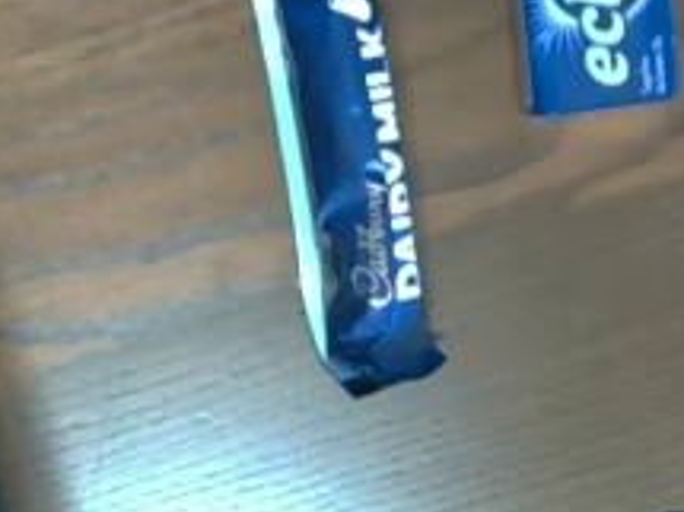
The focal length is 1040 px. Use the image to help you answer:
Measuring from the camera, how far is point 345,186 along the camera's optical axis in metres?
0.276

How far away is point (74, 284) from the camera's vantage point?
299 millimetres

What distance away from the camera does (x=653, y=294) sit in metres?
0.307

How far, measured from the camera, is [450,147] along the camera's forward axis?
11.81 inches

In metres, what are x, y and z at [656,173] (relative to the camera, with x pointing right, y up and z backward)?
(0.088, 0.024, -0.304)

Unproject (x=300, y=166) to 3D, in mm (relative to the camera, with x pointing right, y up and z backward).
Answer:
(-12, 24, -281)

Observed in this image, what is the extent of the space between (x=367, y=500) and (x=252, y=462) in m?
0.036

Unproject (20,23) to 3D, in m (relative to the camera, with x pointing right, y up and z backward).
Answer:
(-0.094, 0.068, -0.290)

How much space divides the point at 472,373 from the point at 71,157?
133 mm

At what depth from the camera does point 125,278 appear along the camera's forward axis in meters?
0.299

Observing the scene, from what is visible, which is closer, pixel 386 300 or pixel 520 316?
pixel 386 300

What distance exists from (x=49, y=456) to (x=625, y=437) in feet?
0.555

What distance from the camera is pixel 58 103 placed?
0.293 m

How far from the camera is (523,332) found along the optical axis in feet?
1.006

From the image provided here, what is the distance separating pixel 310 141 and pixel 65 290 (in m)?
0.086

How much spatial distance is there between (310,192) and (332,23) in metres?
0.045

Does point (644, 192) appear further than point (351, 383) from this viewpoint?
Yes

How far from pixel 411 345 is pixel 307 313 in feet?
0.112

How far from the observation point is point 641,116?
30.2 cm

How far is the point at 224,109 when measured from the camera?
29.5 cm
